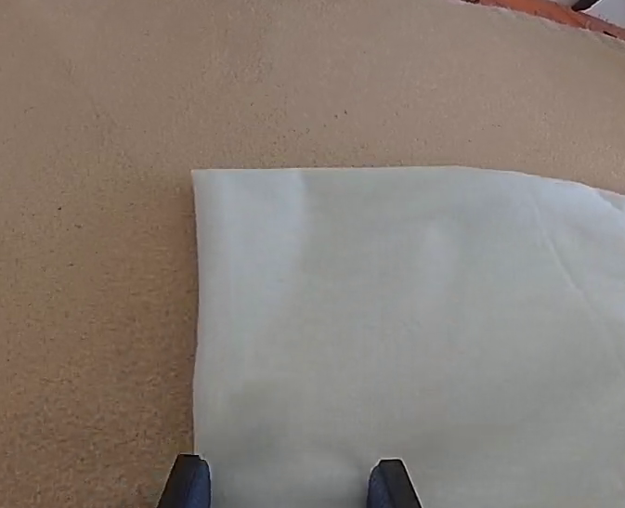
- What depth would a depth sensor at the camera report for the white garment at (459, 348)? Tell me briefly.
- The camera is 6.1 inches from the white garment at (459, 348).
- Looking at this photo, what's the depth of the surface at (201, 228)? Tell me briefly.
- I'd estimate 6.8 inches.
- How far do you reckon the surface at (388, 438) is from the white garment at (459, 348)? Tell me briefly.
- It's about 1.4 inches.
- What is the depth value of the surface at (587, 174)? Tell me briefly.
- Approximately 9.9 inches.
- the depth at the surface at (459, 129)? Tell me briefly.
- Estimated at 9.7 inches.
- Find the distance between the surface at (75, 401) and the camera. Tell me briefly.
- I'd estimate 5.2 inches.
